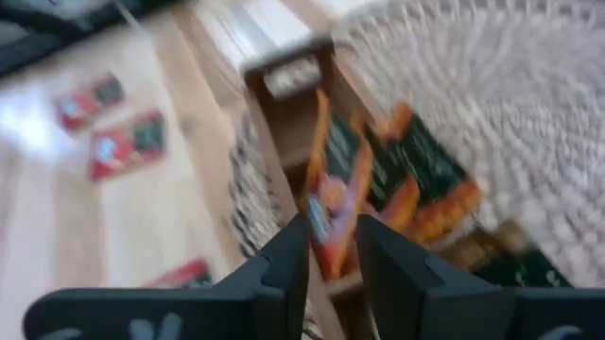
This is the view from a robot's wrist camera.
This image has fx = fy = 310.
Of the spot at pixel column 57, row 36 and the spot at pixel column 140, row 223, the more remote from the camera is the spot at pixel column 57, row 36.
The camera sees the spot at pixel column 337, row 53 at a depth of 220 millimetres.
The distance between the lens and the spot at pixel column 401, row 207 is 130 millimetres.
In this image, the depth of the spot at pixel column 71, row 241 is roughly 251 millimetres.
